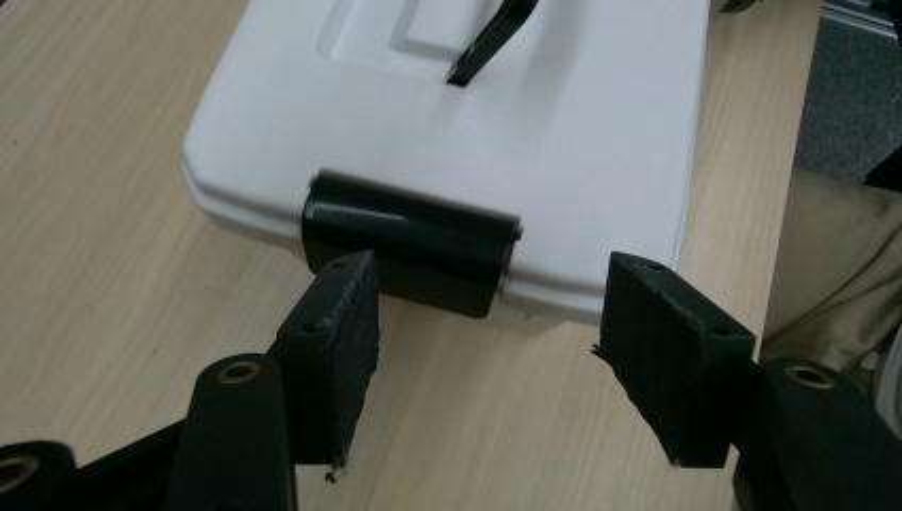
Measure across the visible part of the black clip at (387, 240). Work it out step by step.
Real size ~ 6.7 cm
Opposite edges: (302, 219), (507, 270)
Size in the image = sqrt((507 - 302)**2 + (270 - 219)**2) = 211 px
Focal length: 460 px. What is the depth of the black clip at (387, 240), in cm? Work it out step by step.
Depth = focal length * real size / size in the image = 460 * 6.7 / 211 = 14.6 cm
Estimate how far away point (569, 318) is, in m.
0.156
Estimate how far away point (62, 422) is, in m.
0.267
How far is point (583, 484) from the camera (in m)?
0.259
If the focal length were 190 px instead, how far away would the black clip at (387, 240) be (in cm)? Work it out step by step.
Depth = focal length * real size / size in the image = 190 * 6.7 / 211 = 6.0 cm
